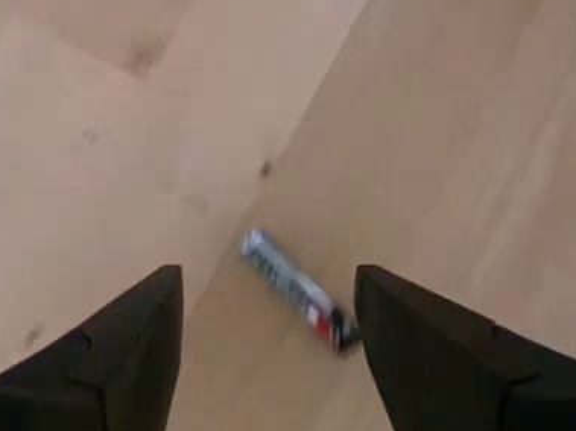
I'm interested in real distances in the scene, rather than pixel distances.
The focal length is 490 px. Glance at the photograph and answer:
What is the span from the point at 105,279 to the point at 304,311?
6.3cm

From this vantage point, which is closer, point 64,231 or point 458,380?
point 458,380

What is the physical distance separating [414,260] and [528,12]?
0.299ft

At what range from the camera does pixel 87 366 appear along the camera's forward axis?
61mm

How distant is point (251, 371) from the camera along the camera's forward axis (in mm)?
153

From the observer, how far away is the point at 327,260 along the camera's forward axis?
0.16 m

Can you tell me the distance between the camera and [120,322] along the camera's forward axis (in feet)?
0.24

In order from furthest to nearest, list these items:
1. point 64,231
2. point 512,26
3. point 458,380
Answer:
point 512,26, point 64,231, point 458,380

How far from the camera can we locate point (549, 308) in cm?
16.6

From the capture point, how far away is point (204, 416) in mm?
150

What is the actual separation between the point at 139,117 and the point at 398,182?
85 millimetres

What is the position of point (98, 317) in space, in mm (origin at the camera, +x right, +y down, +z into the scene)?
(-30, 16, 76)

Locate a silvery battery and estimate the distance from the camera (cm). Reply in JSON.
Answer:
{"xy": [294, 289], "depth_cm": 15.6}

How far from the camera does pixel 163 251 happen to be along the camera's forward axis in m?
0.15

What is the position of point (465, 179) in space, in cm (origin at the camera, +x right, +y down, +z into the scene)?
(5.6, -1.2, 16.5)

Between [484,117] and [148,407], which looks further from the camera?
[484,117]

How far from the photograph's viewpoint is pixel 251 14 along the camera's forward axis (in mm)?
158
